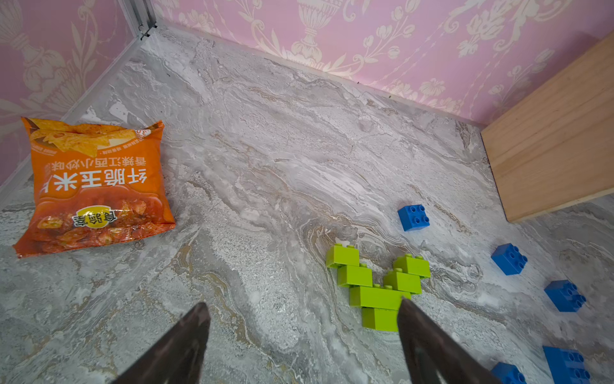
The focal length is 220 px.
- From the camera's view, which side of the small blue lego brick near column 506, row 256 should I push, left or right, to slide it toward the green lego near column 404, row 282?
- Right
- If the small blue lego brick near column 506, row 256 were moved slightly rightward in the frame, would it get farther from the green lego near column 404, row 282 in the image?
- Yes
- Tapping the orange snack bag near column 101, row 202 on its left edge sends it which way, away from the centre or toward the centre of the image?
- Toward the centre
